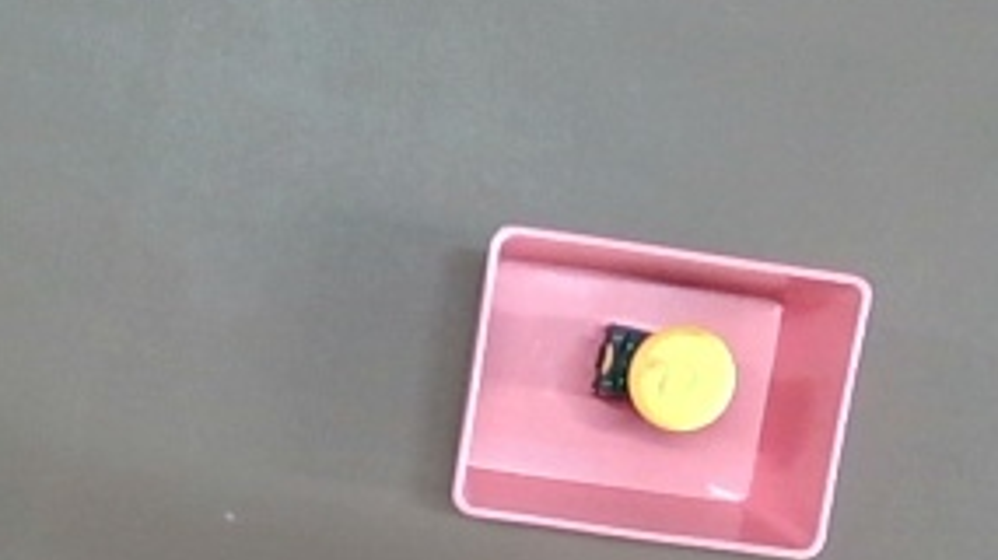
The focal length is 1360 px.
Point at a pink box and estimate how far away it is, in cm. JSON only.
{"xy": [569, 460], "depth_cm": 58.0}
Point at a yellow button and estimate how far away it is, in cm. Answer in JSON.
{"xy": [677, 372], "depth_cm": 49.5}
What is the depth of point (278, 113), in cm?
55.7
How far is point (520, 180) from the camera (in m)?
0.56
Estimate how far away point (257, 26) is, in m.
0.55
